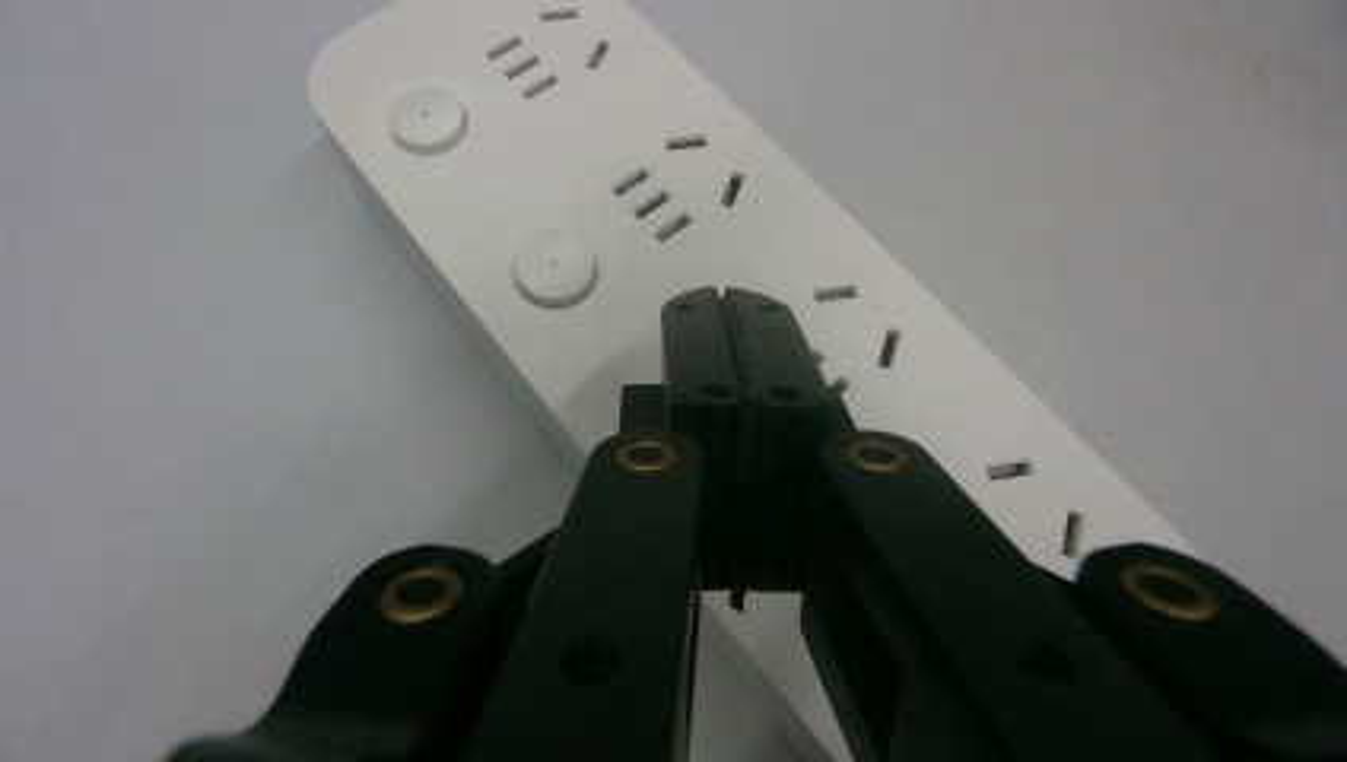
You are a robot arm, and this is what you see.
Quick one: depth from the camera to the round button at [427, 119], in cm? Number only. 13.2
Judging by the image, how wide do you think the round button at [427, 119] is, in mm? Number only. 14
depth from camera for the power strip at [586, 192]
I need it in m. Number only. 0.130
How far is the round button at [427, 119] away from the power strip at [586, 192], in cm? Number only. 3.4
